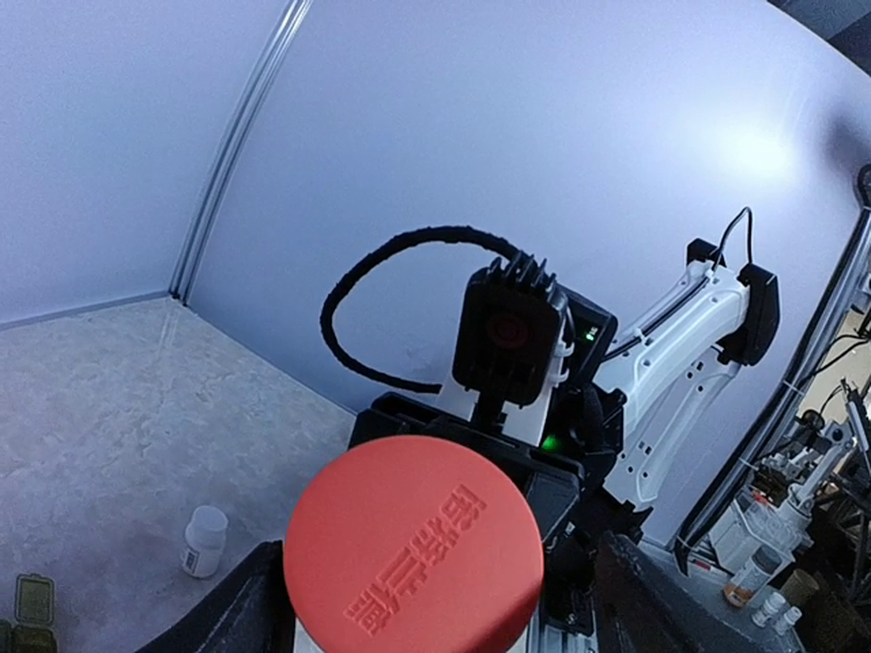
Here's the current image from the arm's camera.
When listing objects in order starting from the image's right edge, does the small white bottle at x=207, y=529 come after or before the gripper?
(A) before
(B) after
B
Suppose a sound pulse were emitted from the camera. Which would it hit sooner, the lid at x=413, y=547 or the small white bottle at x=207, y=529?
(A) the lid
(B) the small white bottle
A
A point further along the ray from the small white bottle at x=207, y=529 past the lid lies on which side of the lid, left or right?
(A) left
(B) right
B
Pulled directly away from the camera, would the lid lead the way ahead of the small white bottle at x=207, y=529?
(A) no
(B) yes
A
